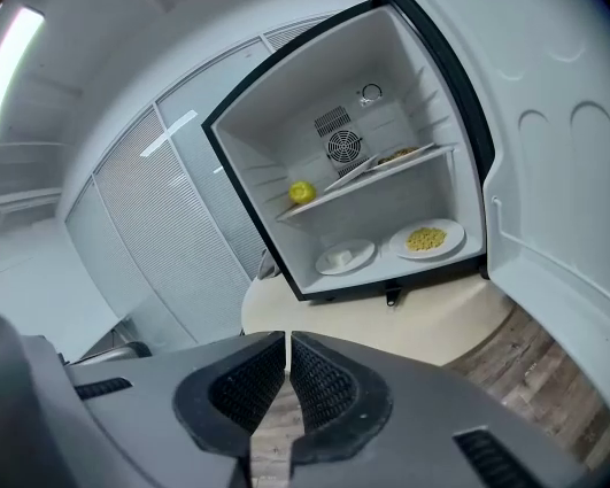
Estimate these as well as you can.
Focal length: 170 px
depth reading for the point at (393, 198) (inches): 16.6
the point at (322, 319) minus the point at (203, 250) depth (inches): -39.4
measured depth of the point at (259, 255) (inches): 55.6
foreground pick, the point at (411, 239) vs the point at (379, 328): point at (379, 328)
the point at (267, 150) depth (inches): 16.7
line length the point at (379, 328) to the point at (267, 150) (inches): 18.9
